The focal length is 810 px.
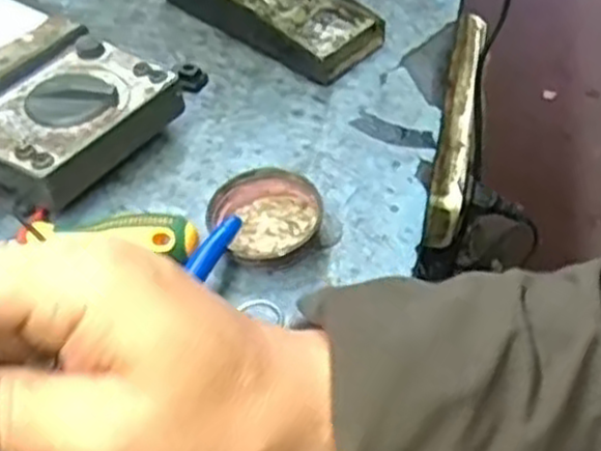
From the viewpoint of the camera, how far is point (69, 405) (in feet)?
0.81

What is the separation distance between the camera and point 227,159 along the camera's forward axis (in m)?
0.52

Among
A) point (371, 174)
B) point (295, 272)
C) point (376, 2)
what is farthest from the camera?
point (376, 2)

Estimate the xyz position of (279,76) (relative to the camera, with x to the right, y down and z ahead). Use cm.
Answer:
(-1.4, -10.4, 57.3)

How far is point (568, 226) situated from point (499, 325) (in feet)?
4.75

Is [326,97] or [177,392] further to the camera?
[326,97]

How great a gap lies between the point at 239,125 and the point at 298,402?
29.5cm

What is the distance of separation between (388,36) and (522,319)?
34.1 centimetres

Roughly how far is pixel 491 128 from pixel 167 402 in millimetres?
1464

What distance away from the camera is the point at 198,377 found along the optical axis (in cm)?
25.4

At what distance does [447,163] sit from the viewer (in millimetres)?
553

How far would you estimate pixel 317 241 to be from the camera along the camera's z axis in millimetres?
470

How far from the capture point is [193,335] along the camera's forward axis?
0.26m

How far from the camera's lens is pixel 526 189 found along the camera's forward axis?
5.449 ft

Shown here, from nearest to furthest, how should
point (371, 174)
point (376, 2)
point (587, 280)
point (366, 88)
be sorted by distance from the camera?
point (587, 280), point (371, 174), point (366, 88), point (376, 2)

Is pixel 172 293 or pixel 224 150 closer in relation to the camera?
pixel 172 293

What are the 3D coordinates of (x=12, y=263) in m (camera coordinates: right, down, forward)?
(-0.082, 0.011, 0.248)

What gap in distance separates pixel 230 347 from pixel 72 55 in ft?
1.04

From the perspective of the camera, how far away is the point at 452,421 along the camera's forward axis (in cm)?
28.6

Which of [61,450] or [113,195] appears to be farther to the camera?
[113,195]

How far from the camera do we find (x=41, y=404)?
249 mm

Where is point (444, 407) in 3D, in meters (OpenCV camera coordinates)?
(0.051, 0.064, 0.282)

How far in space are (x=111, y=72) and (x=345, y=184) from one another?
6.12 inches
